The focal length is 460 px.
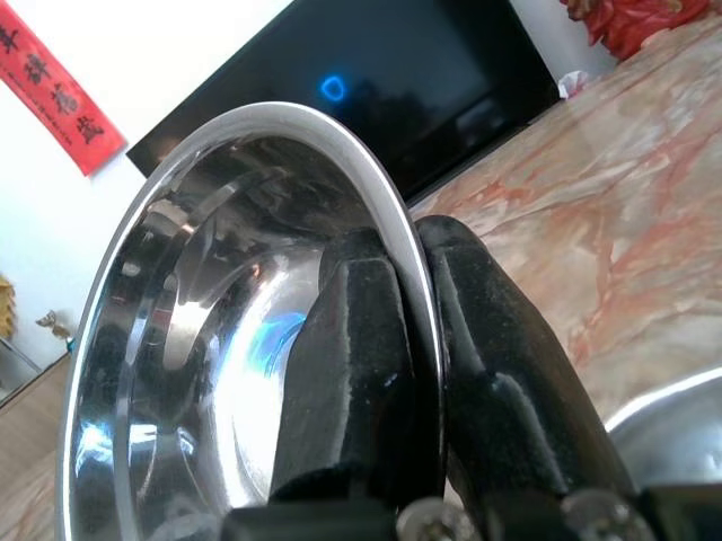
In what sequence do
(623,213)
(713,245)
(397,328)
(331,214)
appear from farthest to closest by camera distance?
1. (623,213)
2. (713,245)
3. (331,214)
4. (397,328)

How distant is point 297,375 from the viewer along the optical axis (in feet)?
0.20

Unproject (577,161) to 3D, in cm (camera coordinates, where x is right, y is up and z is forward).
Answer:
(28.6, 13.8, 59.0)

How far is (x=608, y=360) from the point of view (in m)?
0.28

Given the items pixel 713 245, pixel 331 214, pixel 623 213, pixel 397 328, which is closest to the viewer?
pixel 397 328

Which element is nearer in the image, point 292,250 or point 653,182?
point 292,250

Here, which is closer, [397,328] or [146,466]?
[397,328]

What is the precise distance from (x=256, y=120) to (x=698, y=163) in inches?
17.30

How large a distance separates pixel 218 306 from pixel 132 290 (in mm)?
29

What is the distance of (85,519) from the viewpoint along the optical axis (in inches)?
5.58

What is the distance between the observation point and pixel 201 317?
16.5 centimetres

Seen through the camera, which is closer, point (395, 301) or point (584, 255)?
point (395, 301)

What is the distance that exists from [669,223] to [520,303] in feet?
1.22

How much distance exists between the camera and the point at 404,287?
7.1 centimetres

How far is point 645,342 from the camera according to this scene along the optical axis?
27.6 centimetres

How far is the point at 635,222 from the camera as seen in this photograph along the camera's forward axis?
38.8 centimetres

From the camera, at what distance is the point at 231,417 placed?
0.16 metres

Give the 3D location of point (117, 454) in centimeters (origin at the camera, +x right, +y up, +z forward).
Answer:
(-8.1, -6.3, 15.4)

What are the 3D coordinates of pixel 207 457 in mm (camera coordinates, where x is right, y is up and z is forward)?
(-52, -65, 156)

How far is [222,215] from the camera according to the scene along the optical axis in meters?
0.15

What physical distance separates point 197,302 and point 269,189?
0.180 ft

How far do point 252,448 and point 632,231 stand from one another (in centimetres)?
36.4
